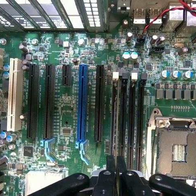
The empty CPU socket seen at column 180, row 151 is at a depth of 18.5 centimetres.
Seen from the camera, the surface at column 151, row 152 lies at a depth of 18.8 centimetres.
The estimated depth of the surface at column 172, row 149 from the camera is 18.6 centimetres.
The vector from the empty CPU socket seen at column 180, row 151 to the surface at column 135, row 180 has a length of 12.2 centimetres.
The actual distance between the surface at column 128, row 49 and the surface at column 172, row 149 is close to 13.0 centimetres.
